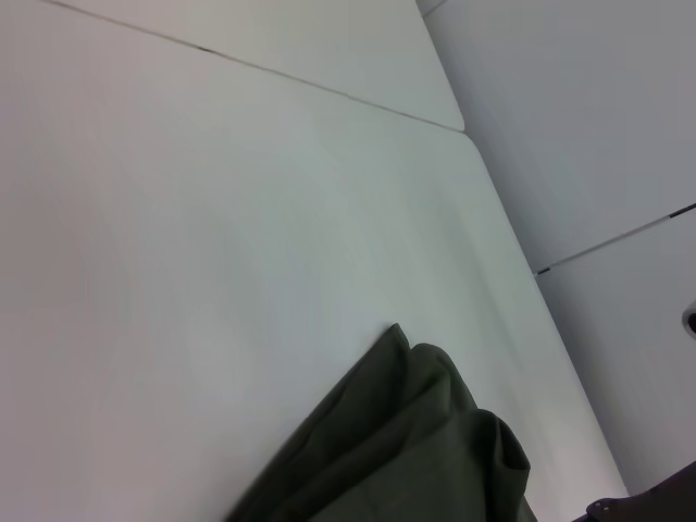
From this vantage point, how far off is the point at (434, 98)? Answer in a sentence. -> That's 79.1 centimetres.
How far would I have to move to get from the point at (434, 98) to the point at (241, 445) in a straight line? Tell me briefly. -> Just about 55.8 centimetres.
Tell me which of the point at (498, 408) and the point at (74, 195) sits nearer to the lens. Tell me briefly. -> The point at (74, 195), by the look of it.
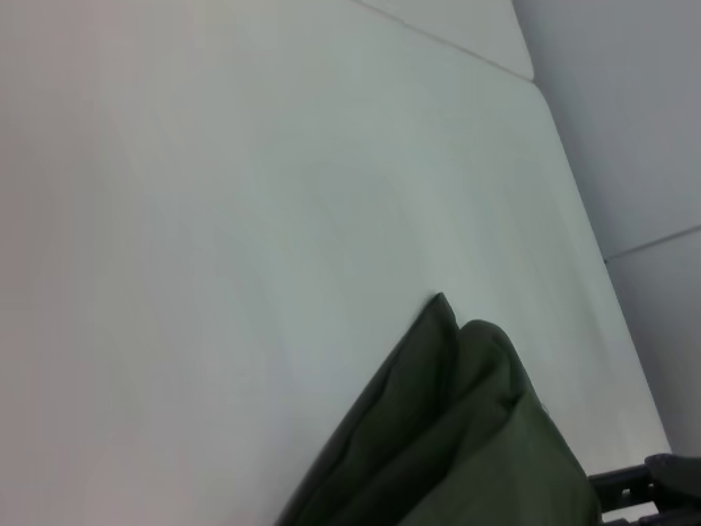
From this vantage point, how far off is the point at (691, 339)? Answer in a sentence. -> That's 79.3 centimetres.
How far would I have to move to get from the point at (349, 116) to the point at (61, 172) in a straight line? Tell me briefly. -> Just about 22.6 centimetres.
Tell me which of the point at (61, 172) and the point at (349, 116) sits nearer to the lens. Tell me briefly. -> The point at (61, 172), by the look of it.
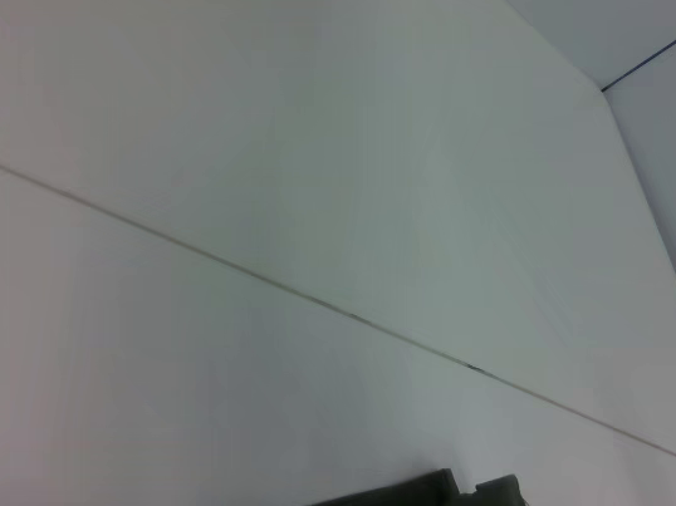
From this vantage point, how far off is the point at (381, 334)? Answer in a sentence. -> That's 44.0 centimetres.
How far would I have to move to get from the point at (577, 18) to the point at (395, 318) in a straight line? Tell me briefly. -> Just about 67.2 centimetres.
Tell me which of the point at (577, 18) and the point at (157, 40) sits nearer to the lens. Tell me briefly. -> The point at (157, 40), by the look of it.
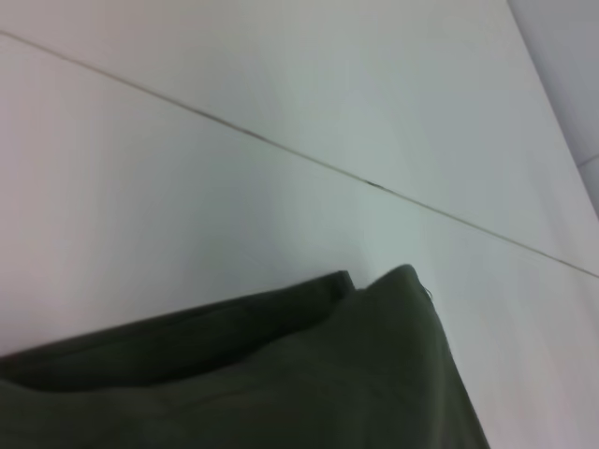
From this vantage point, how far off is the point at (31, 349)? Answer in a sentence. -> That's 19.4 centimetres.
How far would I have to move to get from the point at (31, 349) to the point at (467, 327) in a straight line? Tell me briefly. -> Just about 28.8 centimetres.
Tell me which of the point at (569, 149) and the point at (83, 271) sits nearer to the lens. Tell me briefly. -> The point at (83, 271), by the look of it.
